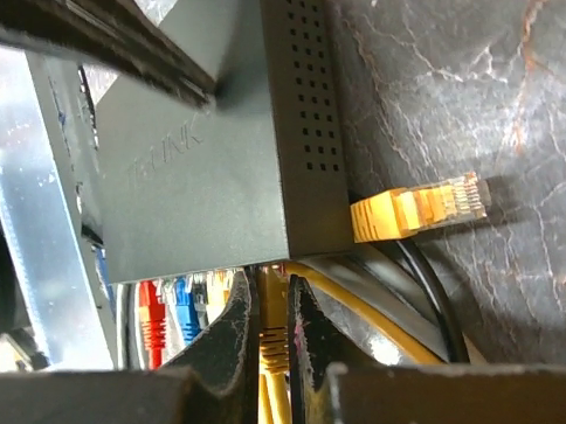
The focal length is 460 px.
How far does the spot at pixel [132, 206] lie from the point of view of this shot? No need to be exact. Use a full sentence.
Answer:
The distance from the camera to the spot at pixel [132, 206] is 212 millimetres.
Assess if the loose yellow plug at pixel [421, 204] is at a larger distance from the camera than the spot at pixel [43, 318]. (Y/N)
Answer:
N.
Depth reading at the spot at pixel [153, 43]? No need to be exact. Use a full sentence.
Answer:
The camera is separated from the spot at pixel [153, 43] by 121 millimetres.
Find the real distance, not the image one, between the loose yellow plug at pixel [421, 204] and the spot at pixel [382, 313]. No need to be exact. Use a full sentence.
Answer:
Between the loose yellow plug at pixel [421, 204] and the spot at pixel [382, 313], the distance is 45 millimetres.
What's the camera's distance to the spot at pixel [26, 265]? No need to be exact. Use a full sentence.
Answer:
From where the picture was taken, the spot at pixel [26, 265] is about 680 millimetres away.
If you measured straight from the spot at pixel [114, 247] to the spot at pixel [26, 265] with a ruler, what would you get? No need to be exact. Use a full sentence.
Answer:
Measured point to point, the spot at pixel [114, 247] and the spot at pixel [26, 265] are 536 millimetres apart.
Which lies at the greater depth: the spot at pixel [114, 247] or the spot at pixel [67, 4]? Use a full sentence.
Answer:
For the spot at pixel [114, 247] versus the spot at pixel [67, 4], the deeper object is the spot at pixel [114, 247].
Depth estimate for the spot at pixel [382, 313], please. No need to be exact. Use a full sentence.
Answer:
The spot at pixel [382, 313] appears at a camera distance of 149 millimetres.
